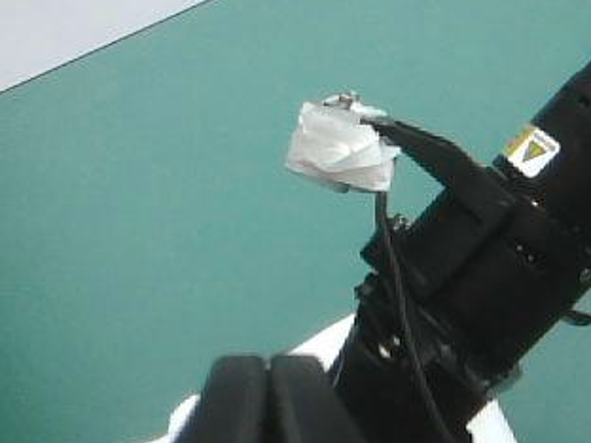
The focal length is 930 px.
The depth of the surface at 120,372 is 55.6 centimeters.
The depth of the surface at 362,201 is 61.5 centimeters.
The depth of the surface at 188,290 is 58.4 centimeters.
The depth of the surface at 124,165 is 63.9 centimeters.
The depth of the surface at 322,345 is 54.5 centimeters.
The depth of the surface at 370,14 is 70.6 centimeters.
